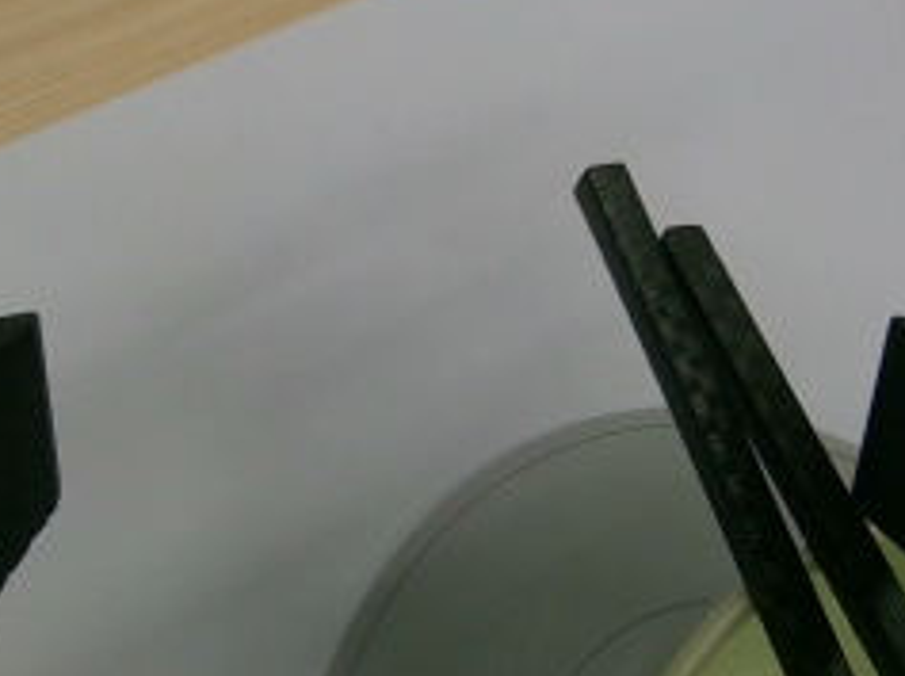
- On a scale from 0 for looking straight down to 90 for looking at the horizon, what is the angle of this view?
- 22 deg
